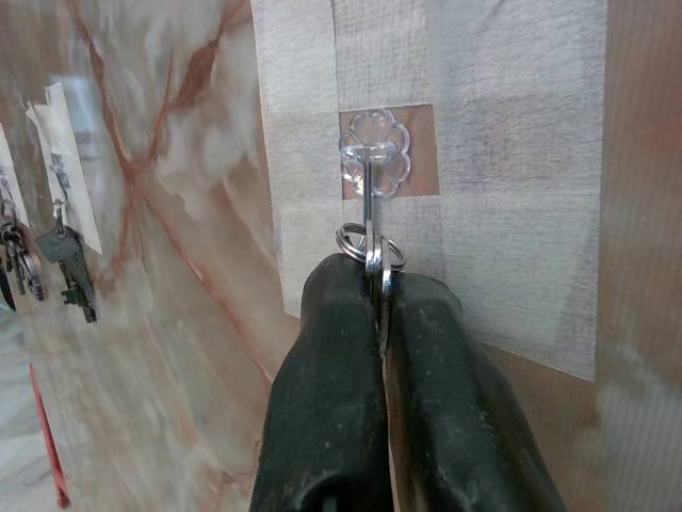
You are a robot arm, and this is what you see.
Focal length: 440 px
Need depth of the spot at column 658, row 338 from the camera. (Unit: inches)
Answer: Approx. 3.1 in
Camera-to-spot at column 621, row 308 range? (Unit: inches)
Answer: Approx. 3.2 in
Which of these two is further from the camera: the spot at column 399, row 220, the spot at column 403, row 300?
Answer: The spot at column 399, row 220
The spot at column 210, row 274 farther than the spot at column 310, row 63 by? (Unit: inches)
Answer: Approx. 2.9 in
Are the camera and the spot at column 201, row 315 more than 5.4 in apart?
Answer: Yes
distance the spot at column 310, row 63 and the spot at column 201, row 315
(Unit: inches)
Answer: Approx. 5.3 in
